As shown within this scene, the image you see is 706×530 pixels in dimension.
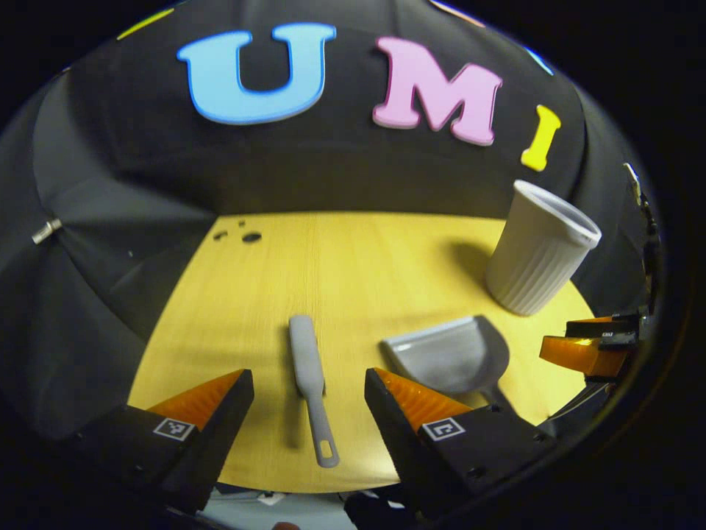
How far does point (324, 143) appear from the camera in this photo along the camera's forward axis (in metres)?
0.482

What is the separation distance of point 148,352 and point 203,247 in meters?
0.331

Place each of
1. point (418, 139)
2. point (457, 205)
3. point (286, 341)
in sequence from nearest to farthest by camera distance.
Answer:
point (286, 341) → point (418, 139) → point (457, 205)

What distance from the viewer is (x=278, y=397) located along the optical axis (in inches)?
10.07

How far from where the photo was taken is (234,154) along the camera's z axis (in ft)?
1.477

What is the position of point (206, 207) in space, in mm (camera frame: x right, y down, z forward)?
(-398, -185, 541)

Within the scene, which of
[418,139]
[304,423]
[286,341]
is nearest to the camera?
[304,423]

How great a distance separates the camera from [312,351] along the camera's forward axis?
0.277 m

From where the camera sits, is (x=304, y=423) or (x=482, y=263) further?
(x=482, y=263)

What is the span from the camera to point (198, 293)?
1.254 feet

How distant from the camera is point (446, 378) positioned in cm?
29.5

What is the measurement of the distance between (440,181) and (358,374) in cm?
59.4

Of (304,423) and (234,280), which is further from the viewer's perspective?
(234,280)

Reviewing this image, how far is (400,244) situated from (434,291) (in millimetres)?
175

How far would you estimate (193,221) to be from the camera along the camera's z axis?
1.788 feet

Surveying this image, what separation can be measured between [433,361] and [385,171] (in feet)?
1.656

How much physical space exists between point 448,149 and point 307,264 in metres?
0.505

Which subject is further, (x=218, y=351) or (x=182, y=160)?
(x=182, y=160)

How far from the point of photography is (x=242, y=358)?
295 mm

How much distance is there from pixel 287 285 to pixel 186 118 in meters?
0.491

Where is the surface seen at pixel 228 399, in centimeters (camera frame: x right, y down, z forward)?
(-6.4, 8.5, 9.6)

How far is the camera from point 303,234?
1.882 feet

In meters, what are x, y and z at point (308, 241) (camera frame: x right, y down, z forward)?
(-0.105, -0.063, 0.551)
